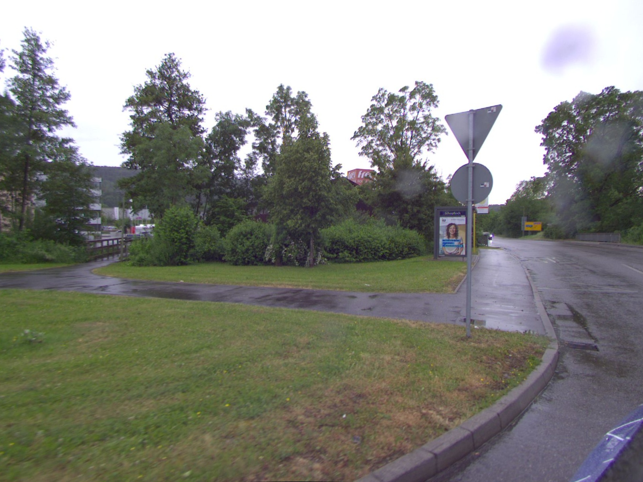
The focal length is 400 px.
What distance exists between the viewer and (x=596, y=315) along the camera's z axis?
8490mm

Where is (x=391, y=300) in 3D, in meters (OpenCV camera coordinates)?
(1.64, 1.35, 9.56)

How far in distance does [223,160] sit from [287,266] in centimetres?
1838

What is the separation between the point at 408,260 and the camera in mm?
18918

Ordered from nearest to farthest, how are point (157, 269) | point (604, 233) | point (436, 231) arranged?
point (157, 269), point (436, 231), point (604, 233)

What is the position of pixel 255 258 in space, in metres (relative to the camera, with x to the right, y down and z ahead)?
(-3.23, 0.82, 19.26)

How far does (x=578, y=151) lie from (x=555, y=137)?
12.0 feet

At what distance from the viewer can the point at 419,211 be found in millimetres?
27318

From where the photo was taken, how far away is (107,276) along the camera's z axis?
14839mm

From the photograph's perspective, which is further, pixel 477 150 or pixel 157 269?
pixel 157 269

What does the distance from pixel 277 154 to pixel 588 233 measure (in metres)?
50.7

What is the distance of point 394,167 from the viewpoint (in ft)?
92.2

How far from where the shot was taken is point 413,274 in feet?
45.9

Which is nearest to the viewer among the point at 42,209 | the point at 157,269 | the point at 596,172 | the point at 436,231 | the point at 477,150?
the point at 477,150

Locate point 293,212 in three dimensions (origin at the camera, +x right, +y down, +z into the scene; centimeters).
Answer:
(-132, -126, 1820)

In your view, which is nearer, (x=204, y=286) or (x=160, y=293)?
(x=160, y=293)

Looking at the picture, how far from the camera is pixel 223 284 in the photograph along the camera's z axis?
12446 millimetres

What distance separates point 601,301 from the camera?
32.8 ft

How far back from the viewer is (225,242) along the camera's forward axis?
1976cm

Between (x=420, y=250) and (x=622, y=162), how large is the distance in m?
45.0

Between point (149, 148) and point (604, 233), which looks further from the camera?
point (604, 233)

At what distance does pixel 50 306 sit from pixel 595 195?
207ft

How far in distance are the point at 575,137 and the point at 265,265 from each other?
2428 inches
